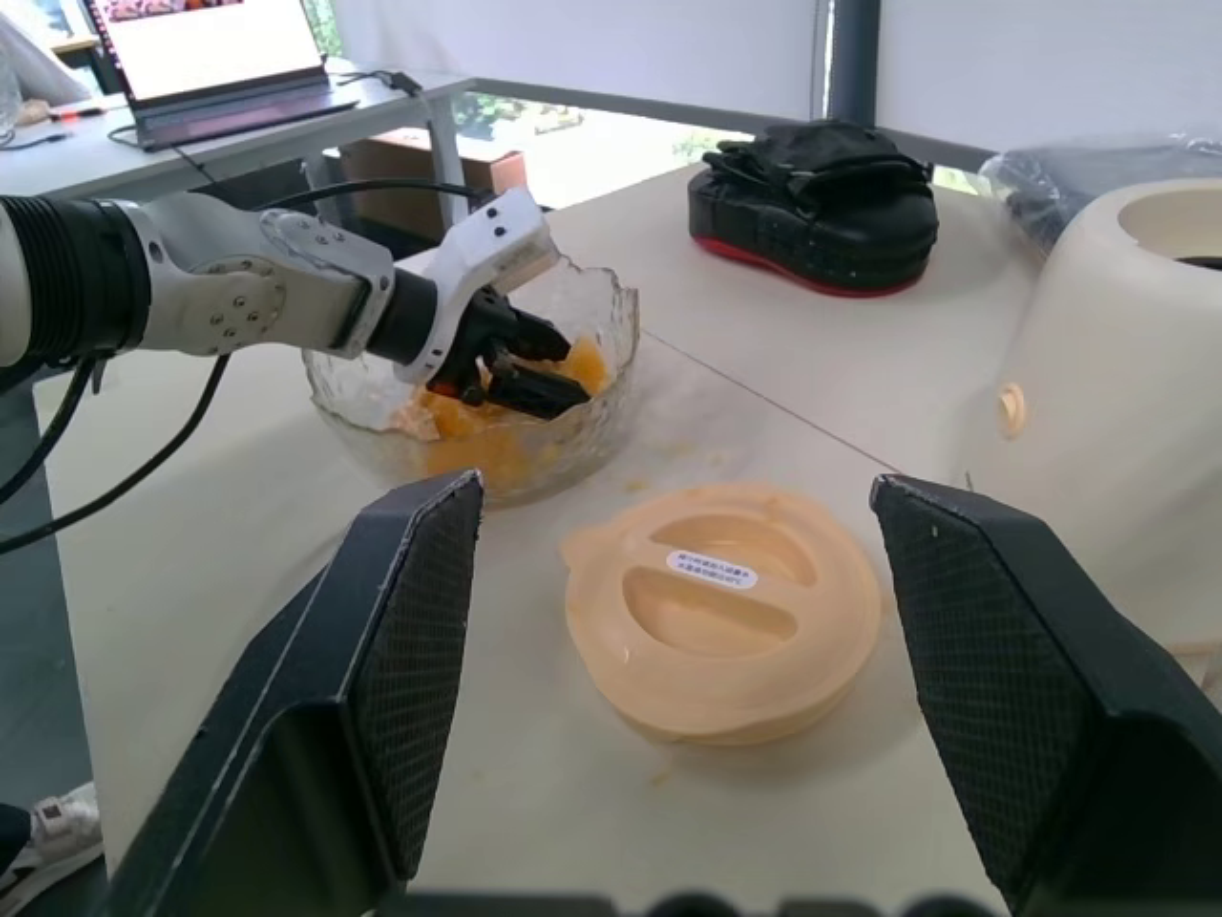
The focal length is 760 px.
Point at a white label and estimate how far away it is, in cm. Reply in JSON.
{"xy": [707, 568], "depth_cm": 31.6}
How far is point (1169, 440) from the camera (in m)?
0.244
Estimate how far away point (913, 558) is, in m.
0.090
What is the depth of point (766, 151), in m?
0.609
